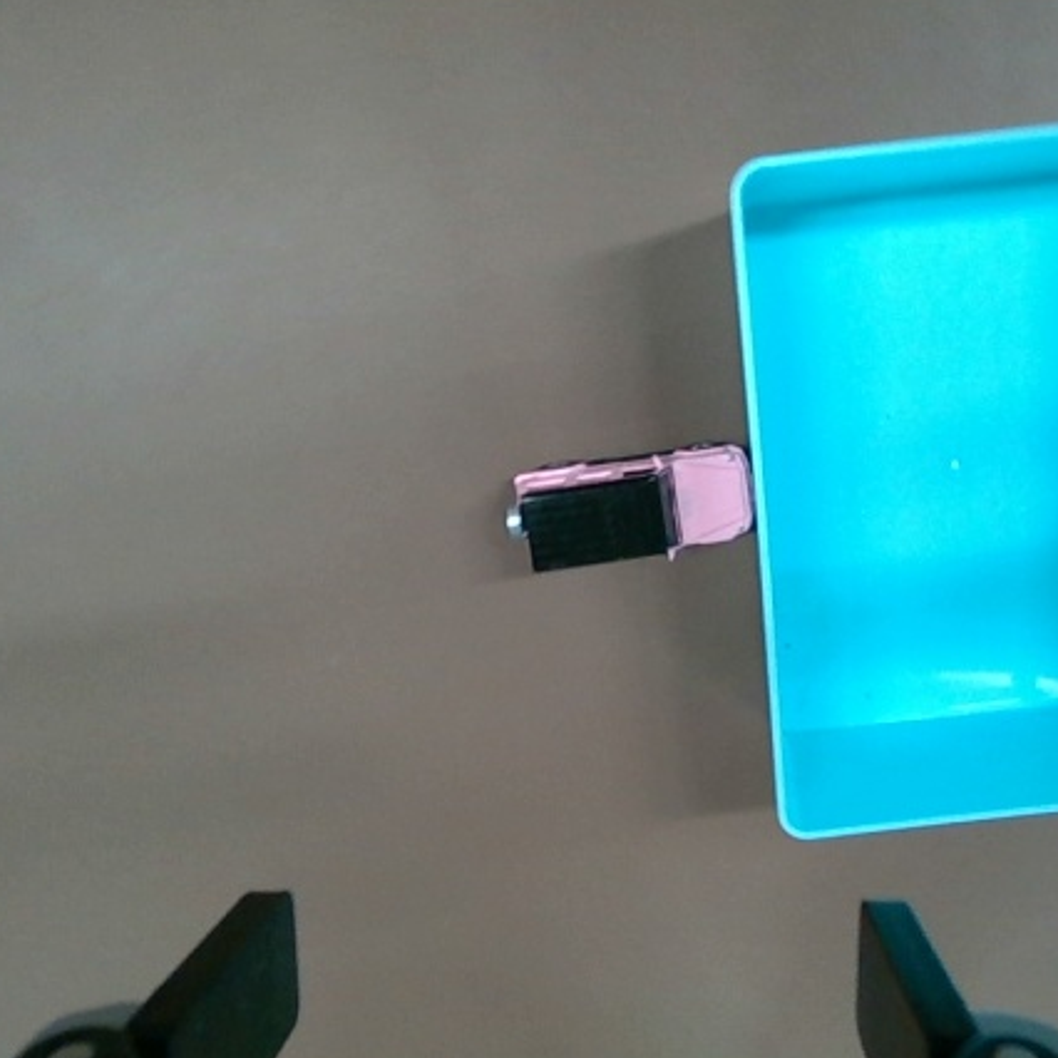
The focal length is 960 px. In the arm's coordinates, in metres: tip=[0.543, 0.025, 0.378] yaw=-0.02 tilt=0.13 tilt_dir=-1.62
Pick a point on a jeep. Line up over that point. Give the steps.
Jeep: at (624, 512)
Spot straight below the gripper: (623, 518)
Error right in the picture ≈ 0.001 m
Error up in the picture ≈ 0.003 m
Picture right, in the arm's axes = (cos(yaw), sin(yaw)) = (cos(-0.02), sin(-0.02)) = (1.000, -0.020)
Picture up, in the arm's axes = (-sin(yaw), cos(yaw)) = (0.020, 1.000)
Move = error right * picture right + error up * picture up = 0.001 * (1.000, -0.020) + 0.003 * (0.020, 1.000) = (0.001, 0.003) m
Goal = tip + move = (0.543, 0.025) + (0.001, 0.003) = (0.544, 0.028) m
Length of the move = sqrt(0.001^2 + 0.003^2) = 0.003 m
Lined up before moving (within 0.02 m)? 0.003 < 0.02, so yes
